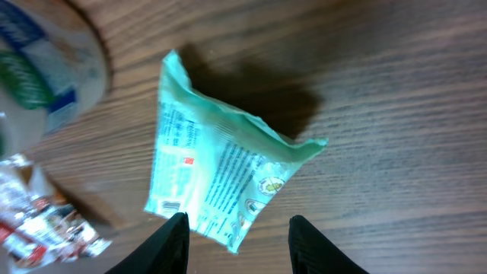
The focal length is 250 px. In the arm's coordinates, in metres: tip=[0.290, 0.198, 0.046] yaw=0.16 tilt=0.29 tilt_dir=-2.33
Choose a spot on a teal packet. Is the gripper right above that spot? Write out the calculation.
Teal packet: pixel (227, 162)
Spot straight below the gripper: (253, 180)
Gap right in the picture ≈ -0.013 m
Gap up in the picture ≈ 0.006 m
Picture right, in the arm's axes = (cos(yaw), sin(yaw)) = (cos(0.16), sin(0.16)) = (0.987, 0.159)
Picture up, in the arm's axes = (-sin(yaw), cos(yaw)) = (-0.159, 0.987)
Move = gap right · picture right + gap up · picture up = -0.013 · (0.987, 0.159) + 0.006 · (-0.159, 0.987) = (-0.014, 0.004) m
Goal = tip + move = (0.290, 0.198) + (-0.014, 0.004) = (0.276, 0.202) m
Distance to move = √((-0.014)² + 0.004²) = 0.015 m
Lined up (within 0.02 m)? 0.015 < 0.02, so yes
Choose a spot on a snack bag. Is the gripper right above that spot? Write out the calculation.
Snack bag: pixel (48, 236)
Spot straight below the gripper: (253, 180)
Gap right in the picture ≈ -0.190 m
Gap up in the picture ≈ -0.120 m
Picture right, in the arm's axes = (cos(yaw), sin(yaw)) = (cos(0.16), sin(0.16)) = (0.987, 0.159)
Picture up, in the arm's axes = (-sin(yaw), cos(yaw)) = (-0.159, 0.987)
Move = gap right · picture right + gap up · picture up = -0.190 · (0.987, 0.159) + (-0.120) · (-0.159, 0.987) = (-0.168, -0.149) m
Goal = tip + move = (0.290, 0.198) + (-0.168, -0.149) = (0.122, 0.049) m
Distance to move = √((-0.168)² + (-0.149)²) = 0.225 m
Lined up (within 0.02 m)? 0.225 ≥ 0.02, so no
